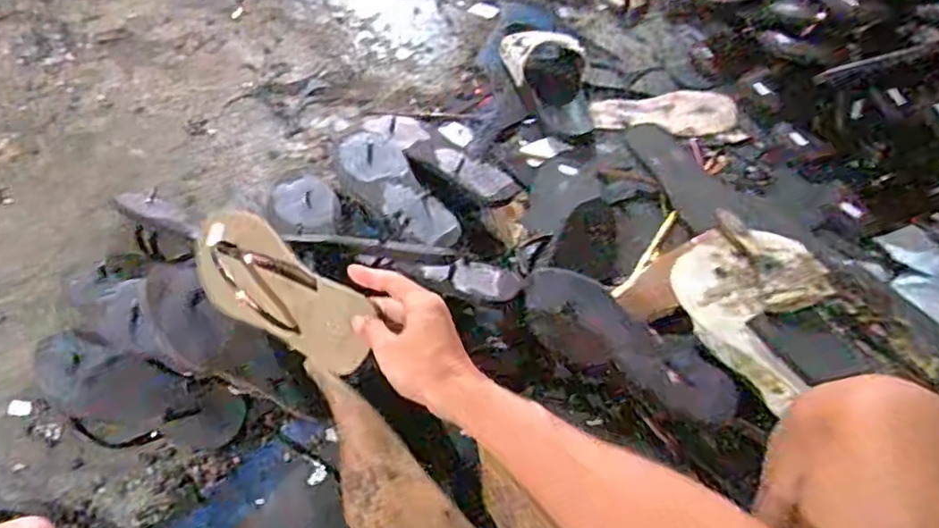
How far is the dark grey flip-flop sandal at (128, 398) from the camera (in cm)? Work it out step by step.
Opposite edges: (33, 362), (238, 437)
Physical size ≈ 25.1 cm
Size in the image = √((238 - 33)² + (437 - 362)²) = 218 px
Focal length ≈ 650 px
Depth = focal length · physical size / size in the image = 650 · 25.1 / 218 = 74.8 cm
